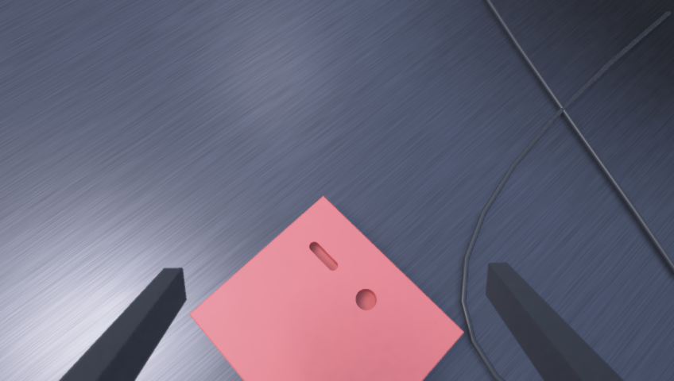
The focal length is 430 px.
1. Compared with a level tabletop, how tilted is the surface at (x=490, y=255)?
0 degrees
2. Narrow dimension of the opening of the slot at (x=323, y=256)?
5 millimetres
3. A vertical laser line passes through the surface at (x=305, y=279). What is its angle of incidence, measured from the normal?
0 degrees
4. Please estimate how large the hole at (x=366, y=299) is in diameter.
10 millimetres
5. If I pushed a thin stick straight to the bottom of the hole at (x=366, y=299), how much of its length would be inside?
6 millimetres
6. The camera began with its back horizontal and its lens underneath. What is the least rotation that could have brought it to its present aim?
23 degrees
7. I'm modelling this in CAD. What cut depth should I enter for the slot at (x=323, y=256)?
5 millimetres
